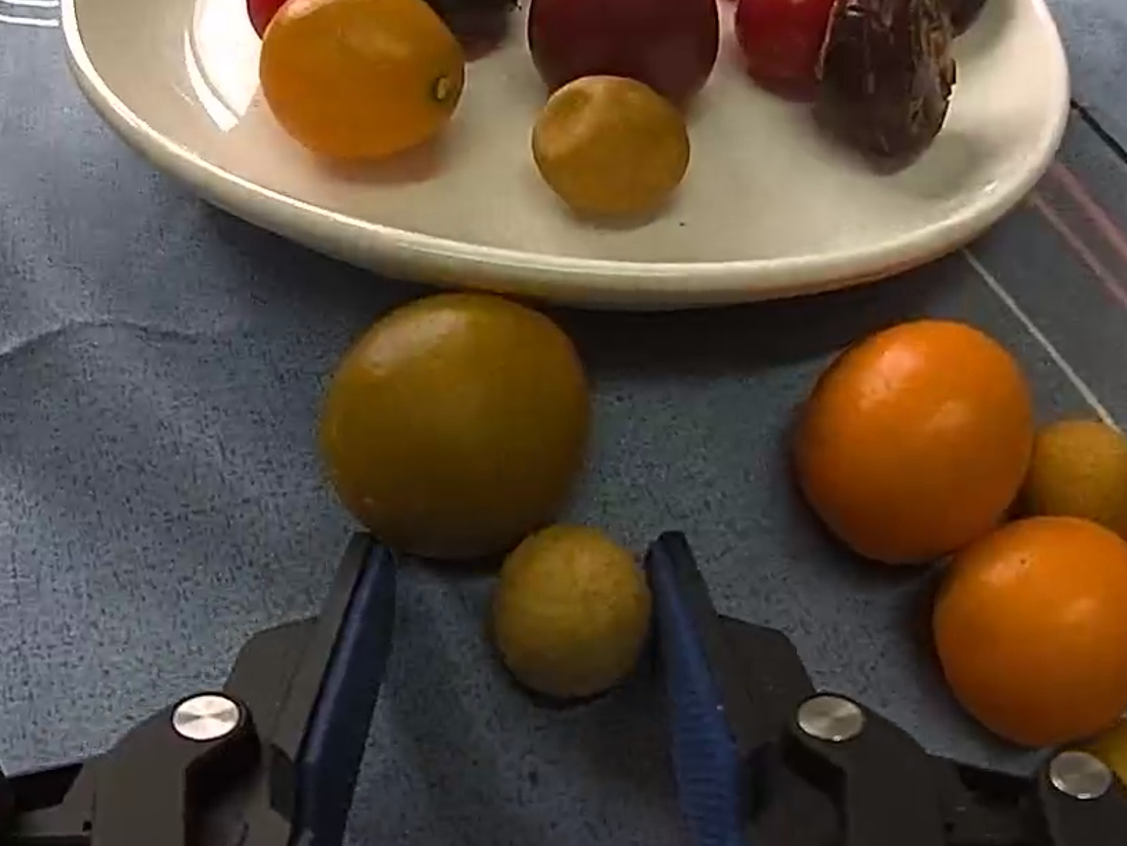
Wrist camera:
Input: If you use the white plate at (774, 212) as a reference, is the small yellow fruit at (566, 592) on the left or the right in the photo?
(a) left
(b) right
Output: a
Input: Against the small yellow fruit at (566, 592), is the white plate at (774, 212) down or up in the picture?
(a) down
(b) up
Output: b
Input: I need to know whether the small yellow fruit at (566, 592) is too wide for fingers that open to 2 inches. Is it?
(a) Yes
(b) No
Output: b
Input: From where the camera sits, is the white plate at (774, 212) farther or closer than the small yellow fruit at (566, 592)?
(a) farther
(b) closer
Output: a
